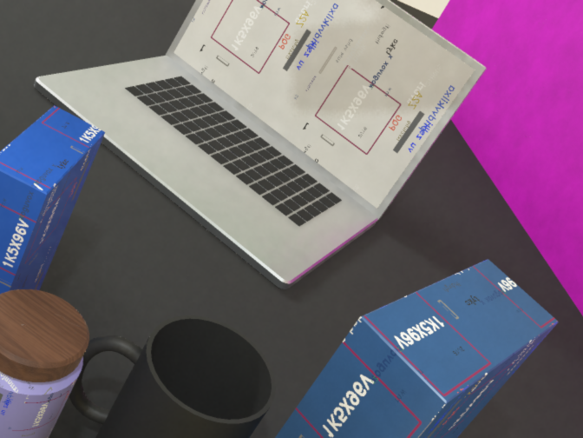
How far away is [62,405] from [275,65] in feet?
2.091

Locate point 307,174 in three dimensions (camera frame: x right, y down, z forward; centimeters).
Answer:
(2.0, -5.4, 97.8)

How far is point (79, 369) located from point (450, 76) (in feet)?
2.028

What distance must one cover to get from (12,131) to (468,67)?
0.497 m

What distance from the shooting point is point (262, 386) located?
526mm

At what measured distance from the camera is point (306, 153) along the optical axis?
1.001 m

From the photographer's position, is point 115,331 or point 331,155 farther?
point 331,155

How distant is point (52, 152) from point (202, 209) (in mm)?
343

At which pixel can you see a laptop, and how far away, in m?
(278, 120), 1.010 m

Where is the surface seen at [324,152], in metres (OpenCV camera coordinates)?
(0.041, -0.082, 0.992)

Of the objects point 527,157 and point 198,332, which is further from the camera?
point 527,157

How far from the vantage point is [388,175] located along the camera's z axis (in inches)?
38.02

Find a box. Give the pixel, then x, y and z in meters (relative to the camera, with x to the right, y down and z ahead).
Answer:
(10, 229), at (-0.158, 0.006, 0.457)

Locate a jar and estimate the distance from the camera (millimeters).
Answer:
(15, 368), 406 millimeters

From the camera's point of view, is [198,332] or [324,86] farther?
[324,86]

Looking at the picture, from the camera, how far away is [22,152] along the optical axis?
46.1 centimetres

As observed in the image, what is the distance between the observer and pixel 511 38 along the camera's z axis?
1338 mm

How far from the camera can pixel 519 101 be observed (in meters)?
1.281

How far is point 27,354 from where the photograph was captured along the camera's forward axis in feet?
1.338

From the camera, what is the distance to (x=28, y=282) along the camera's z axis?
52.6 cm
